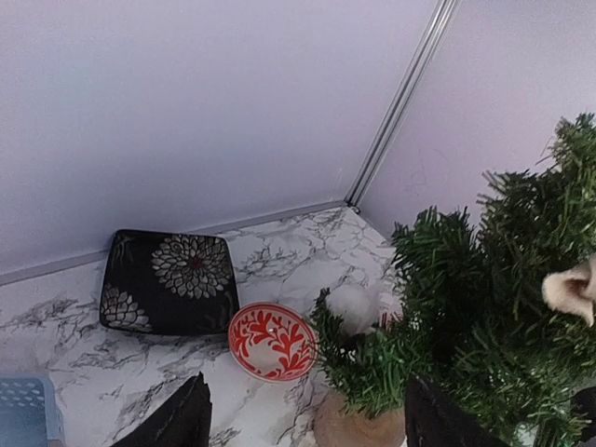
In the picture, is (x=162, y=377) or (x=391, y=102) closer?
(x=162, y=377)

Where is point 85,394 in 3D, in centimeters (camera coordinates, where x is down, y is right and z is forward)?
(18.9, -25.2, 26.7)

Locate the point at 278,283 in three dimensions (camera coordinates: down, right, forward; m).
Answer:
(0.091, -0.043, 0.528)

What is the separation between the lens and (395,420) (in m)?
0.330

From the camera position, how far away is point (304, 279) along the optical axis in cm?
55.7

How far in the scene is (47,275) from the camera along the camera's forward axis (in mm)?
357

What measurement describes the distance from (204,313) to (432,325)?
1.039 feet

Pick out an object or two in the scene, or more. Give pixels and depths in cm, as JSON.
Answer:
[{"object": "white pom-pom", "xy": [354, 307], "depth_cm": 24.7}, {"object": "red-patterned bowl", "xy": [272, 342], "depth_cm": 41.0}]

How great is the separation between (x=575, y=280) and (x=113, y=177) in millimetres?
510

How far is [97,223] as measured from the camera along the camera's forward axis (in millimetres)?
418

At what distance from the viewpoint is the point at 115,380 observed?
0.975 ft

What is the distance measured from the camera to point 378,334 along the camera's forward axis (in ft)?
0.609

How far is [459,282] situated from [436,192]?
23.60 inches

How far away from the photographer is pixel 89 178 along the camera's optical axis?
0.368 metres

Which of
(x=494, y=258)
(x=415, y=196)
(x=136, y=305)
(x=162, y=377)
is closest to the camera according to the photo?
(x=494, y=258)

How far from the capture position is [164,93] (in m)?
0.373

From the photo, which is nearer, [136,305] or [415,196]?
[136,305]

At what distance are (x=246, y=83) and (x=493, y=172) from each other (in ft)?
1.834
